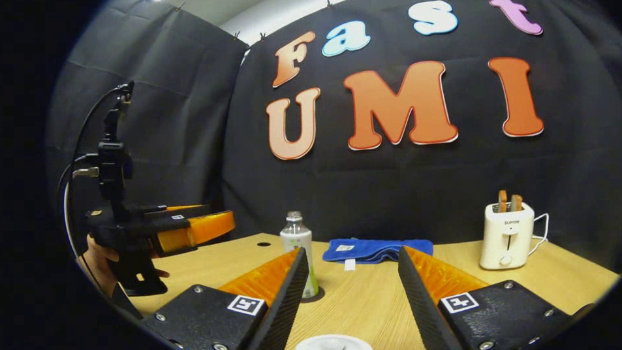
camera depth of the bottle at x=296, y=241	14.0 inches
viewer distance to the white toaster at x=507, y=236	10.0 inches
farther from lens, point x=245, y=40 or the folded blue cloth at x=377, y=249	Point x=245, y=40
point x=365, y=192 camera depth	25.5 inches
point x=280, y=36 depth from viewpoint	36.5 inches
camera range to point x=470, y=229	18.5 inches
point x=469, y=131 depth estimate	17.3 inches
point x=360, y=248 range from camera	23.9 inches
